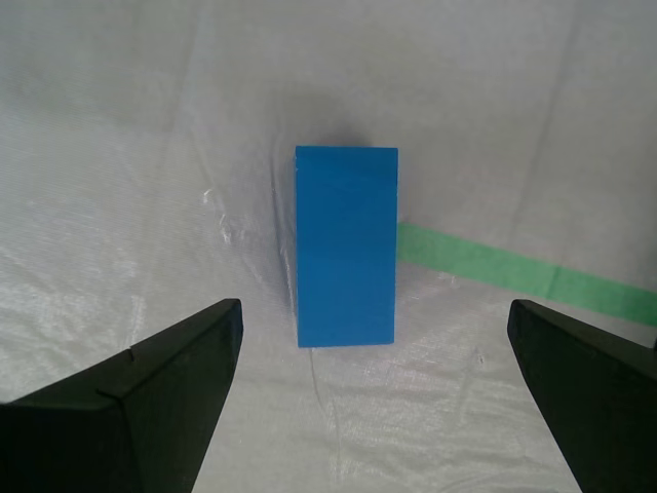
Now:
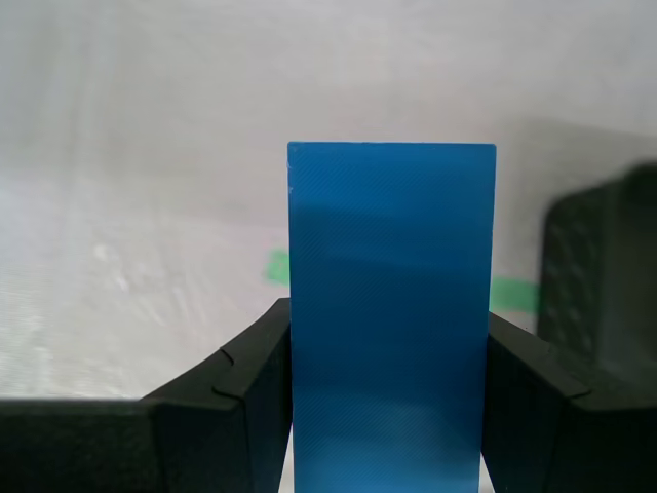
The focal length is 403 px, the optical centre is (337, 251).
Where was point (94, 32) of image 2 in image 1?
out of view
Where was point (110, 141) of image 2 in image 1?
[227, 68]
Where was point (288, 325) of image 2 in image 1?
on the gripper
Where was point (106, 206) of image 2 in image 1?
[216, 147]
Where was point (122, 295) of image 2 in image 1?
[225, 249]
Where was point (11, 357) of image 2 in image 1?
[106, 300]
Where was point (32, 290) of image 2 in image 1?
[130, 231]
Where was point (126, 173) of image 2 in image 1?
[242, 109]
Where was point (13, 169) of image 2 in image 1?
[116, 89]
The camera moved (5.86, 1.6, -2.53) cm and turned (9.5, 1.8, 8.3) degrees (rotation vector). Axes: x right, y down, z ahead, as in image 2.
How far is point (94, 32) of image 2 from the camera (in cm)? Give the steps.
In image 1: out of view, so can't triangulate
Depth ~ 22.1 cm
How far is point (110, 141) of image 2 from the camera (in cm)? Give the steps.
In image 1: (227, 68)
Lens distortion: small
Without the rotation = (227, 68) rotated by (-9.5, -1.8, -8.3) degrees = (200, 159)
Parallax in x = 200 - 110 = 90 px
Pixels from centre = 200 - 337 = -137 px
Depth = (focal length * move right - pixels from centre * move ahead) / parallax = (403 * 5.86 - (-137) * (-2.53)) / 90 = (2361.58 - 346.61) / 90 = 2014.97 / 90 = 22.4 cm
